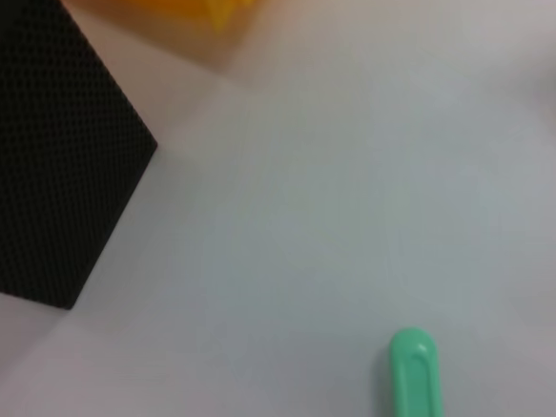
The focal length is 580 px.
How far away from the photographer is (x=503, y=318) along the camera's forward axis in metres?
0.205

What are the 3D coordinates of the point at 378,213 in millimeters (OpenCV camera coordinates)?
(38, 2, 218)

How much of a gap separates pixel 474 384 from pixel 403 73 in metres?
0.120

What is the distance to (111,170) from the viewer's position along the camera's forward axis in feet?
0.655

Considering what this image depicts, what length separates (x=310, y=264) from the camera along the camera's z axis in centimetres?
21.4

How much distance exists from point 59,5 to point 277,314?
0.402 ft

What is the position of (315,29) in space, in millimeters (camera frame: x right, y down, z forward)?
(15, -74, 241)

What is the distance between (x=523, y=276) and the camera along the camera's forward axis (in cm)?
20.9

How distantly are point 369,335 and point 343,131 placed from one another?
3.10 inches

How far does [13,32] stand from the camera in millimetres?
129

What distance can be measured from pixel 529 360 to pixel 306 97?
0.126 metres

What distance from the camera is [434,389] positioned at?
187mm

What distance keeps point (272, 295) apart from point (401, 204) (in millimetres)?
59

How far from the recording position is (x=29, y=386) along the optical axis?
0.681 feet

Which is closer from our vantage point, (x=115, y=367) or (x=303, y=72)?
(x=115, y=367)

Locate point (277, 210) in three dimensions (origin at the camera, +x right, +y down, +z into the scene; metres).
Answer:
(0.000, 0.001, 0.220)

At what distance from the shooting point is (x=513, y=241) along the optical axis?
0.697ft

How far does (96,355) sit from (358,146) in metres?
0.124

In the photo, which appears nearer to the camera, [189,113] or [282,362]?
[282,362]

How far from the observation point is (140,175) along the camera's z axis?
225 millimetres
